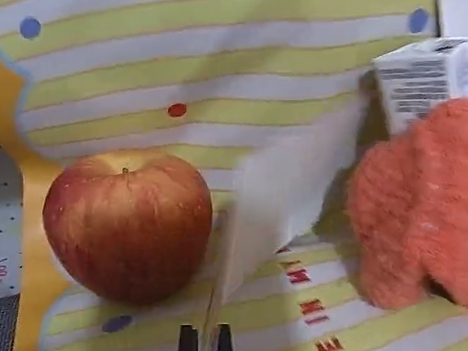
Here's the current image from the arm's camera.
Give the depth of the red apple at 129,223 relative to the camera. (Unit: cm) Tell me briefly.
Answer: It's 17.5cm away.
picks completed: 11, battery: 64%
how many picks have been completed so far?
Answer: 11 picks have been completed.
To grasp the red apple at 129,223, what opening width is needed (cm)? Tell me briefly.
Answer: That'd be about 7.5cm.
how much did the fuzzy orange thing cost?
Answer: i can't tell its price from a photo.
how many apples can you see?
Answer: there's just one apple.
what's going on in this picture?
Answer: a red apple sits on a yellow and white striped cloth, with a blurry white object held by the gripper in the middle and a fuzzy orange thing and a white box with printing on the right.
